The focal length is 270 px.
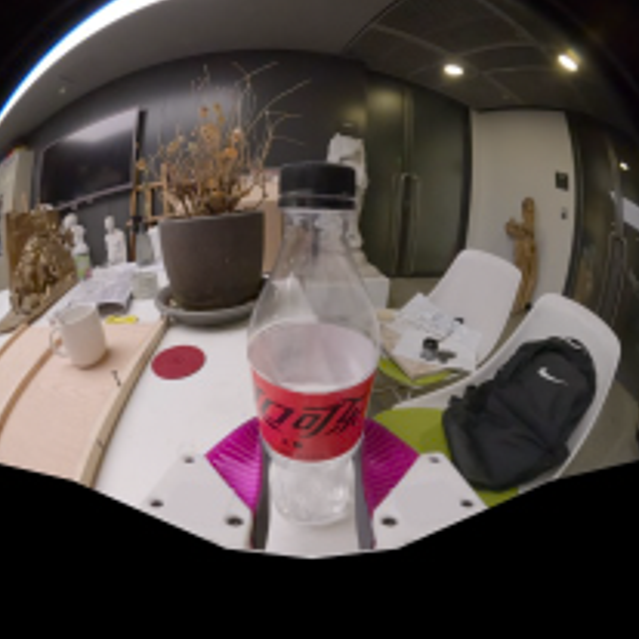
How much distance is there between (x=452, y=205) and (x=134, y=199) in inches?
149.09

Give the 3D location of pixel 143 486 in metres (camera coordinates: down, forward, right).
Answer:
(0.163, 0.177, -0.168)

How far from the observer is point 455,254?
3.467 m

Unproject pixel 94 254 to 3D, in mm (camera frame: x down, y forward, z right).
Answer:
(-664, 1999, -2356)

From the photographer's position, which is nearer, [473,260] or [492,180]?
[473,260]

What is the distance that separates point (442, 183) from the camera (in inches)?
115.87

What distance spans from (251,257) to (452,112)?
391.0 centimetres

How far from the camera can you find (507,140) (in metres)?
2.117

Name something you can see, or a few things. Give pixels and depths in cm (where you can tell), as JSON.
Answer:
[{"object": "pale wooden board", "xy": [60, 402]}, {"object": "red coaster", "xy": [177, 362], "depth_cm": 36.8}, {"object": "dark round pot", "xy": [211, 260], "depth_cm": 44.1}, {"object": "black bag", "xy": [523, 412], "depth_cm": 44.5}, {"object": "bottle", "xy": [316, 347], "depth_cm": 8.4}, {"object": "small white cup", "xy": [81, 334]}]

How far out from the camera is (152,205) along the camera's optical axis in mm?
2017

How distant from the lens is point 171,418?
0.269 m

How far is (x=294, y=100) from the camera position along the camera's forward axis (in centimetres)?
204.4

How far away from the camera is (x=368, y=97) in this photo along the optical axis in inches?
88.38

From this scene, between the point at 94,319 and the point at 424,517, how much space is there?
471mm

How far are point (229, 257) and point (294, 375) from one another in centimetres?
41.9

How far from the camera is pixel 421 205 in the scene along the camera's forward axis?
3.000 m

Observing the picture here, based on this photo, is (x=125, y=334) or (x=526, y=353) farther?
(x=526, y=353)

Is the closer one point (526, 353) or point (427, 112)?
point (526, 353)
